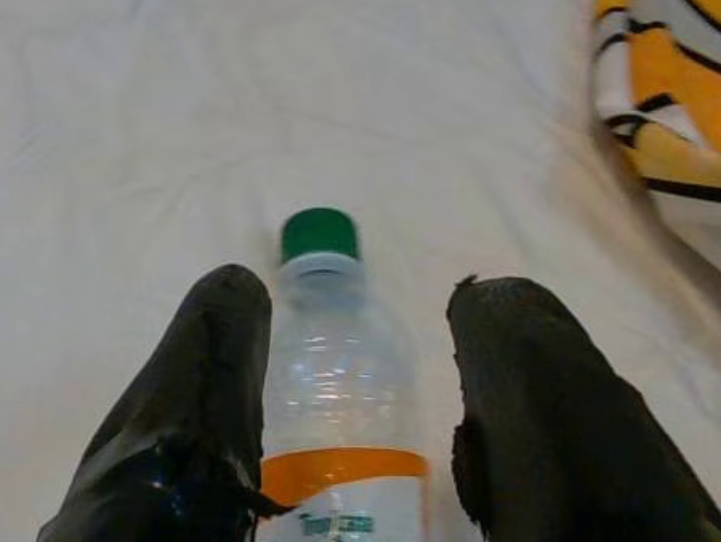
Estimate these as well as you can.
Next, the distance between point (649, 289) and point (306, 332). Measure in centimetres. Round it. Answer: 14 cm.
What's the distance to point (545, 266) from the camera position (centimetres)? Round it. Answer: 27 cm.
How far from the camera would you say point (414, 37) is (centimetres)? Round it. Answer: 34 cm.
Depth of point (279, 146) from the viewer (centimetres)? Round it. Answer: 29 cm.
